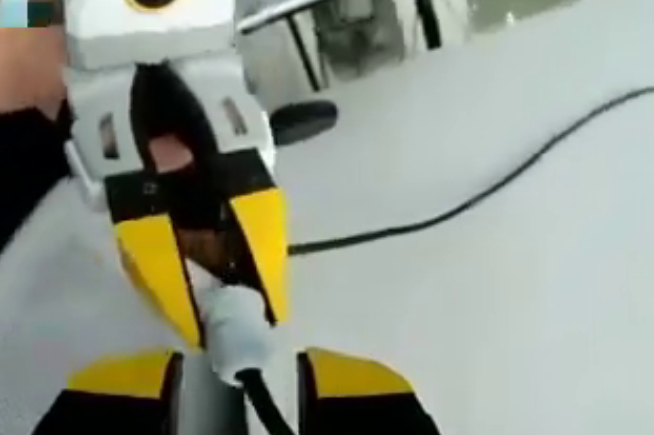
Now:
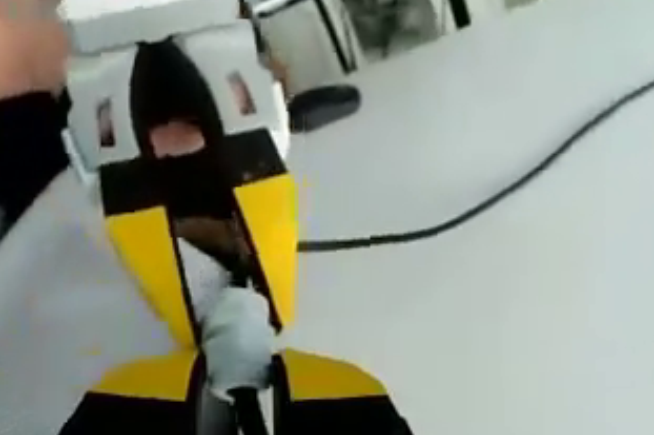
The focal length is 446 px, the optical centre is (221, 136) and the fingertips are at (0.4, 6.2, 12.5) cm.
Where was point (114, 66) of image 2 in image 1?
[115, 84]
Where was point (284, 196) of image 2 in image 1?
[275, 207]
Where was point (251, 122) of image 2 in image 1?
[243, 142]
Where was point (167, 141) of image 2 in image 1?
[161, 155]
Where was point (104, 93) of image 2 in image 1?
[106, 109]
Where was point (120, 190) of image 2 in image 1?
[124, 198]
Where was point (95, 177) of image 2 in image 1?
[101, 186]
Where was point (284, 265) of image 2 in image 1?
[277, 267]
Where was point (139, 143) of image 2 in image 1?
[142, 157]
